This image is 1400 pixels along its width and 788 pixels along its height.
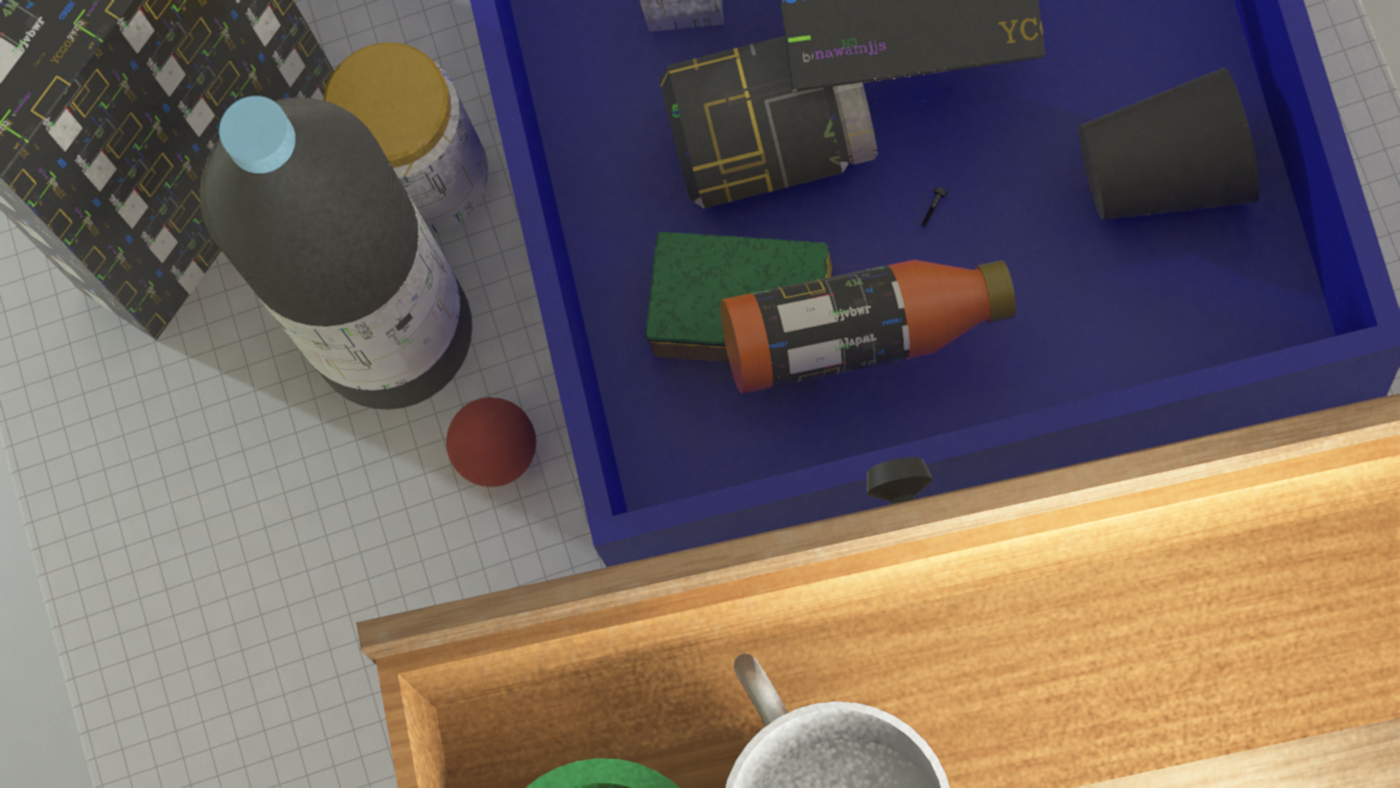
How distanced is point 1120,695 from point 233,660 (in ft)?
1.703

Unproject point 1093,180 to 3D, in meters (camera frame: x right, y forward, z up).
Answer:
(0.202, 1.593, 0.110)

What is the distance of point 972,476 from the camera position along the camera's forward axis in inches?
60.08

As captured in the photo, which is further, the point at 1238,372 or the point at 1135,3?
the point at 1135,3

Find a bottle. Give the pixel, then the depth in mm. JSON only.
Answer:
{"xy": [858, 320], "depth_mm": 1540}

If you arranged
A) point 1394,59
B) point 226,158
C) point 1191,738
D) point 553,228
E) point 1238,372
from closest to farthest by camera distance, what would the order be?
point 1191,738 → point 226,158 → point 1238,372 → point 553,228 → point 1394,59

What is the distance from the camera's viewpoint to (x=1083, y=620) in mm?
1316

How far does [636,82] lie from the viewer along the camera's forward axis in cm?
167.1

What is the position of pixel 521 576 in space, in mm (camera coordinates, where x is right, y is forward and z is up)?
(-93, 1608, -95)

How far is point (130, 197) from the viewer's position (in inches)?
60.46

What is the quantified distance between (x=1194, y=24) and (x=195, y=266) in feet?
1.793

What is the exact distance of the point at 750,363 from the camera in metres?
1.536

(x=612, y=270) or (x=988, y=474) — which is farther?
(x=612, y=270)

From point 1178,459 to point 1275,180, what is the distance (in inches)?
17.20

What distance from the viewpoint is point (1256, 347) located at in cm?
159.9

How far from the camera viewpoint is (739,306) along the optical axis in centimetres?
154.3

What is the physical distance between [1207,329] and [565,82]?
368mm

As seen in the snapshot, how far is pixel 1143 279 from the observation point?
1.615 metres

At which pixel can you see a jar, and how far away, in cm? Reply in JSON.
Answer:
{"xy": [415, 127], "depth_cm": 155.4}
